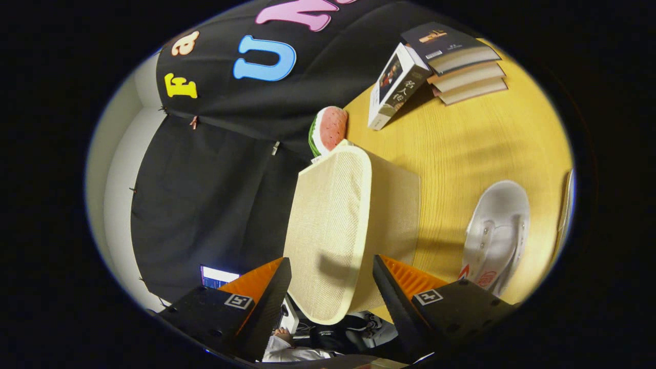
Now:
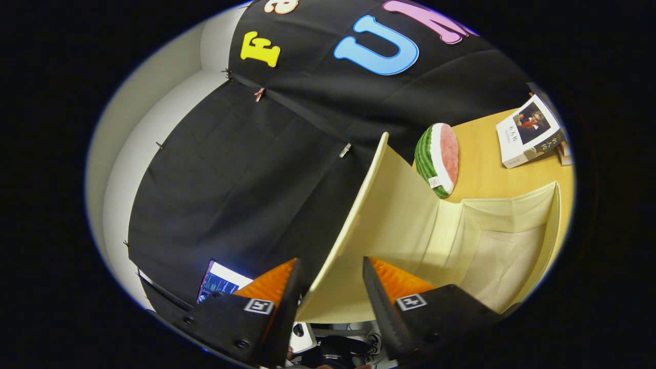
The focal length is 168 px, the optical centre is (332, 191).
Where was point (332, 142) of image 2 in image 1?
[264, 144]
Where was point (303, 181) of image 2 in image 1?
[248, 183]
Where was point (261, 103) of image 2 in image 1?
[198, 130]
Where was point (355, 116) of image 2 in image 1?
[270, 119]
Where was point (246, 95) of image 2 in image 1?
[185, 126]
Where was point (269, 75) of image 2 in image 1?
[196, 104]
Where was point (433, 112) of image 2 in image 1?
[330, 96]
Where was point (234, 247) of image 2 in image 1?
[215, 250]
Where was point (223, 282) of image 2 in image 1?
[216, 282]
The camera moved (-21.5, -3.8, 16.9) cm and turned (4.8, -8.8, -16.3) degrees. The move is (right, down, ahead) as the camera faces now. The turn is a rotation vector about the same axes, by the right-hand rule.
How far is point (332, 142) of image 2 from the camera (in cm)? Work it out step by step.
Same point in image 1: (264, 144)
Lens distortion: too large to triangulate
Estimated depth ≈ 104.5 cm
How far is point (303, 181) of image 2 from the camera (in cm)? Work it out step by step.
Same point in image 1: (248, 183)
Lens distortion: too large to triangulate
Estimated depth ≈ 98.3 cm
